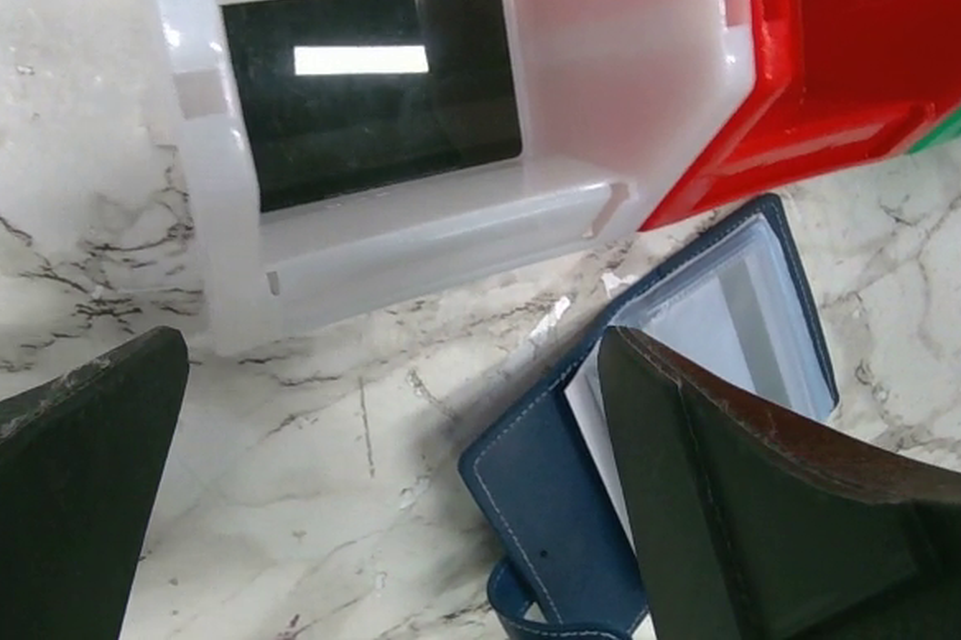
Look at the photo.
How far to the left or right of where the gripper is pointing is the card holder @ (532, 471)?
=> Right by 0.039 meters
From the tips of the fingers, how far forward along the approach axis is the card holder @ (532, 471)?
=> 0.007 meters
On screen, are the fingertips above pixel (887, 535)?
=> Yes
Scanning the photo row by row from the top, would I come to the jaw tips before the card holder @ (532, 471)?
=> Yes
